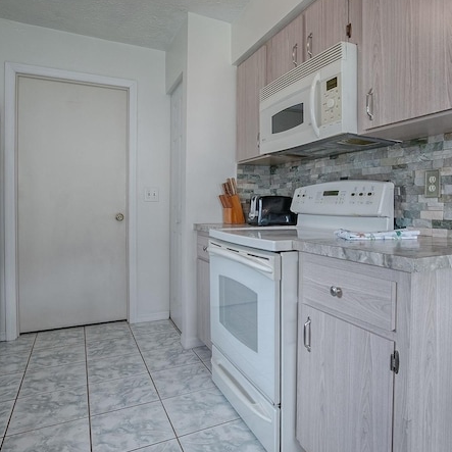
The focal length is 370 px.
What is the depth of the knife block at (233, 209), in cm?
259.4
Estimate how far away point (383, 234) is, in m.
1.354
